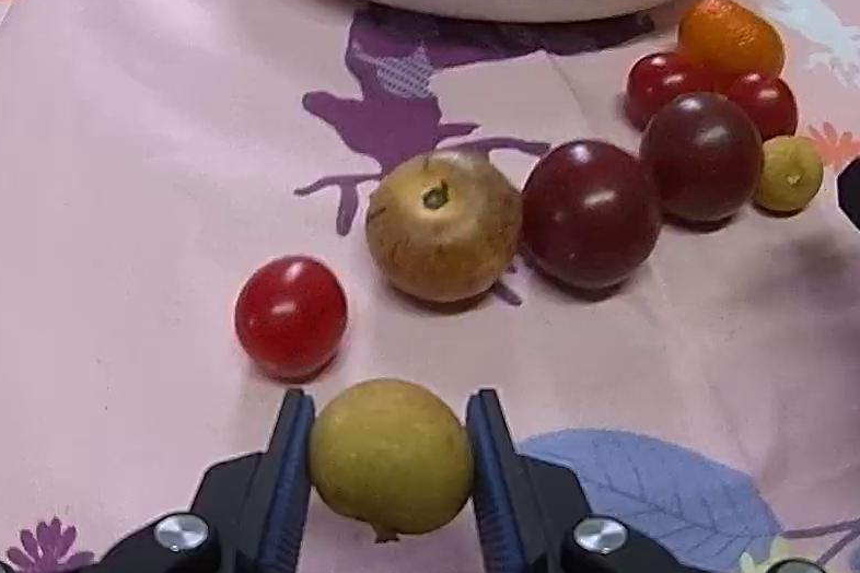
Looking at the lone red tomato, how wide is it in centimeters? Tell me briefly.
The lone red tomato: about 3.0 centimeters.

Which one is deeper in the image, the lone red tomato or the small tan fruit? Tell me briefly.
the lone red tomato

